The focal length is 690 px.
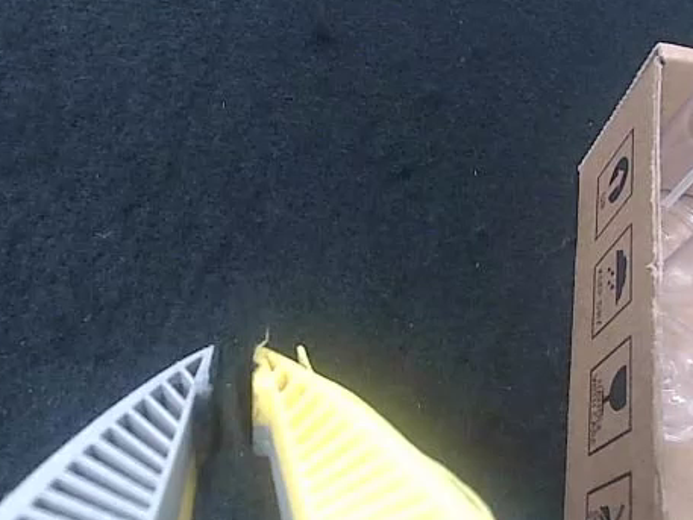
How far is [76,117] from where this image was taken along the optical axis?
0.718 ft

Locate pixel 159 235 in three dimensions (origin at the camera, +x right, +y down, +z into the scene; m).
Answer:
(-0.055, -0.007, 0.201)

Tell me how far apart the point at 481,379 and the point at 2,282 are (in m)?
0.137

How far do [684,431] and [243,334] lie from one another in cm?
12.2

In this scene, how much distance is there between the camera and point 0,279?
0.189 meters

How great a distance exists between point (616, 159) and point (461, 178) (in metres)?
0.046

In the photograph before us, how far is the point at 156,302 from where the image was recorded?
0.192 meters

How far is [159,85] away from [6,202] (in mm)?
64

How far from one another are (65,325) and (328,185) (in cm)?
8.8

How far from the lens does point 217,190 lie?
0.211m

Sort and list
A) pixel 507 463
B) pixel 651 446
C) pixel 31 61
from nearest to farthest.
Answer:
pixel 651 446 < pixel 507 463 < pixel 31 61

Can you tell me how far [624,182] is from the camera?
190 mm

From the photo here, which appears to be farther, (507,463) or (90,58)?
(90,58)

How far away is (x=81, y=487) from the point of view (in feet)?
0.298

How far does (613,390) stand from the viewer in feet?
0.544

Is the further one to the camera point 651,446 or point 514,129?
point 514,129

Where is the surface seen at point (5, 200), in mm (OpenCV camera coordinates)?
(-102, -18, 201)

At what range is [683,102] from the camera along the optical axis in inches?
7.64

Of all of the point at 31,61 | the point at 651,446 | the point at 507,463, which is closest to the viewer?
the point at 651,446

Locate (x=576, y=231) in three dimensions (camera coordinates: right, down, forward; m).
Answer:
(0.071, -0.009, 0.220)

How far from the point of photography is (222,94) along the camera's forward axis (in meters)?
0.230

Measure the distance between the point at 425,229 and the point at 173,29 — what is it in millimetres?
116

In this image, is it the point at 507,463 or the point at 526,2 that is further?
the point at 526,2
